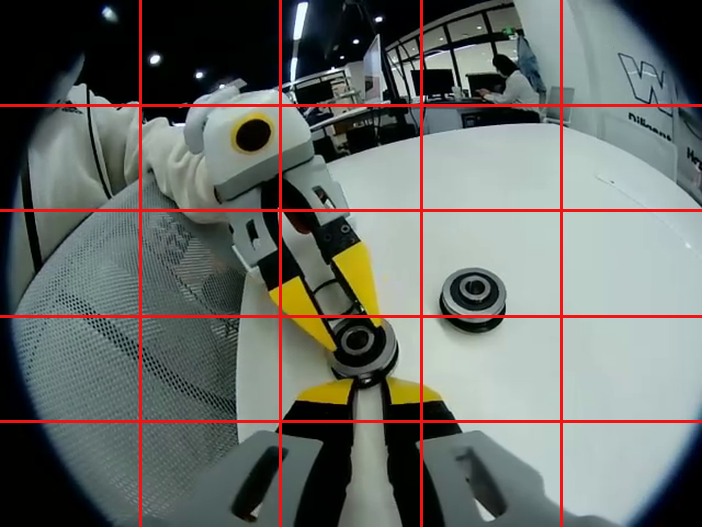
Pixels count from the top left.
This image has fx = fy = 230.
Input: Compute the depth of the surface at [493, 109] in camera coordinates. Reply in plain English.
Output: The camera is 141.5 centimeters from the surface at [493, 109].
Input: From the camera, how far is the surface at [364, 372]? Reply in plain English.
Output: The depth is 11.2 centimeters.
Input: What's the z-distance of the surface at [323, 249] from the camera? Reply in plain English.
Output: Somewhere near 13.8 centimeters.
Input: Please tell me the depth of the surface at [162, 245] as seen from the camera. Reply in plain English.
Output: About 18.1 centimeters from the camera.
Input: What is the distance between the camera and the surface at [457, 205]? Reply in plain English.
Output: 23.8 centimeters.
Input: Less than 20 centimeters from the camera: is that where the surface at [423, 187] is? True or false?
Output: false
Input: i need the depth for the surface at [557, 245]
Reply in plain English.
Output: I'd say 15.4 centimeters.
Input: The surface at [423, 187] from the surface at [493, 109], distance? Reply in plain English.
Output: The distance is about 199.9 centimeters.
